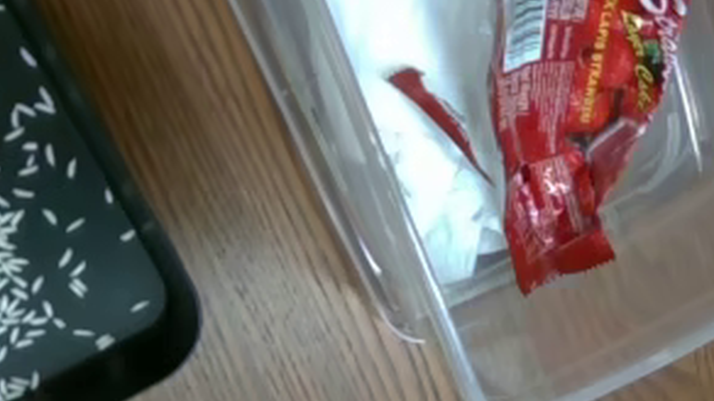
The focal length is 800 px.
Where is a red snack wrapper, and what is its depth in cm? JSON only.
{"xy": [592, 13], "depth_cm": 27.2}
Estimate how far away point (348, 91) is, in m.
0.219
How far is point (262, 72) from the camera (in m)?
0.300
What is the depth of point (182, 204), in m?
0.299
